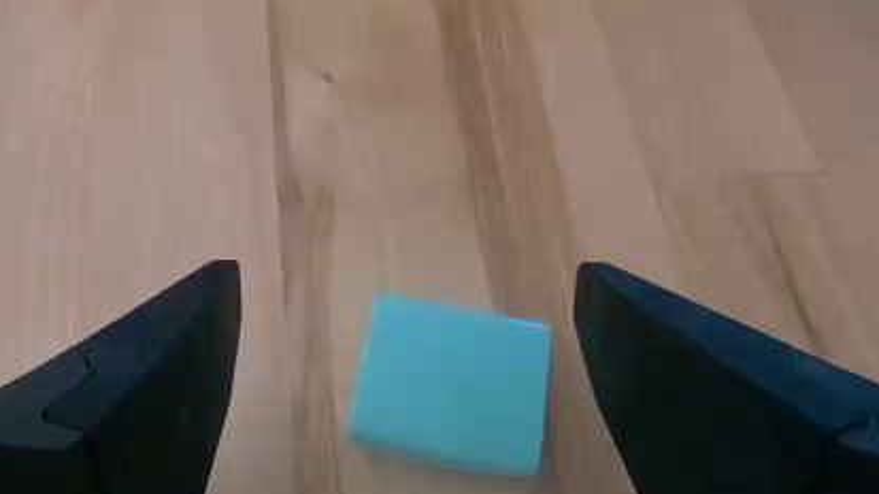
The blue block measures 0.036 m across.
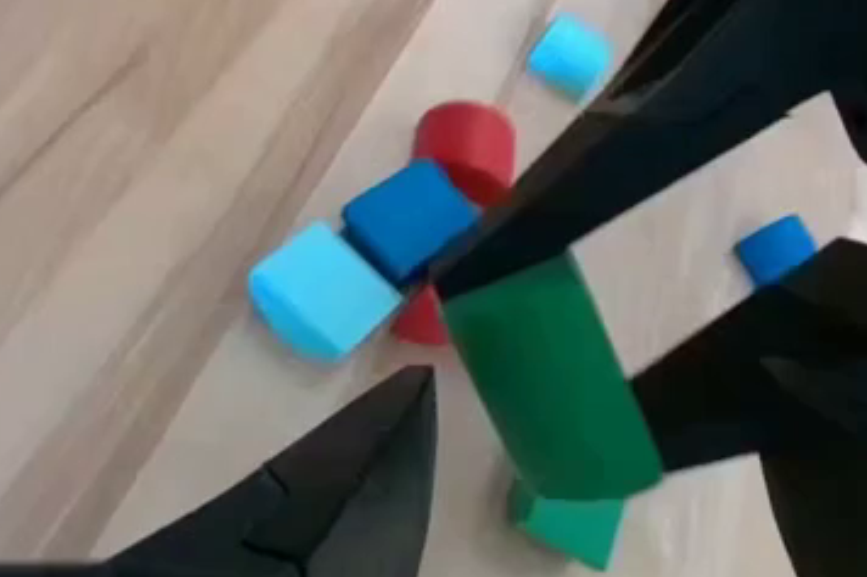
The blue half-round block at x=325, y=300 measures 0.036 m across.
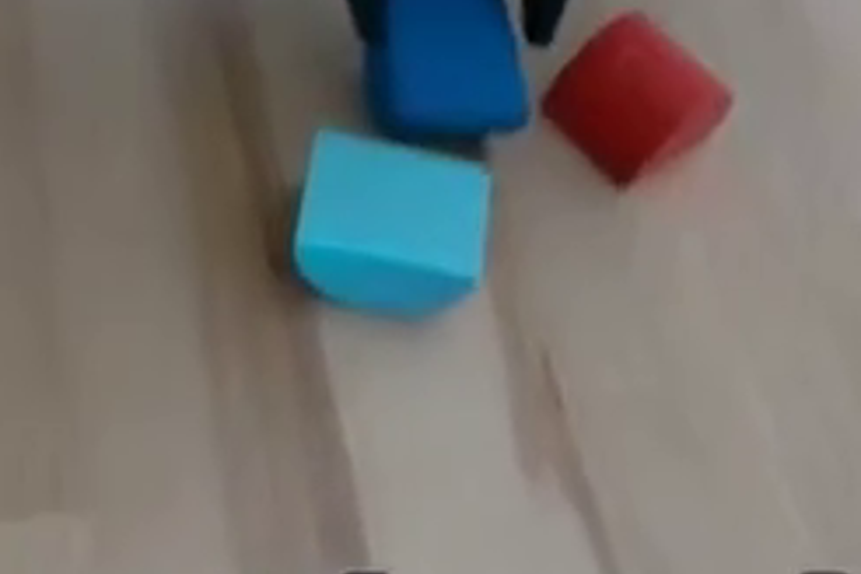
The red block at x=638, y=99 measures 0.033 m across.
